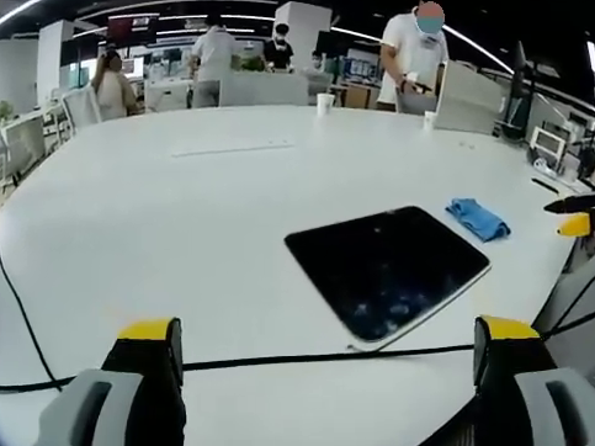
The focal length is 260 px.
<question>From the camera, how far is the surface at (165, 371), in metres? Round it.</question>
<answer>0.07 m</answer>
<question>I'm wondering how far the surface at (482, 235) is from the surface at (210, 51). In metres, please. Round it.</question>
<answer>2.48 m</answer>
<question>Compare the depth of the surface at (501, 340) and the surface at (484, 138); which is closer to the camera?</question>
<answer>the surface at (501, 340)</answer>
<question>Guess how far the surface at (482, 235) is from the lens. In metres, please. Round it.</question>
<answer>0.32 m</answer>
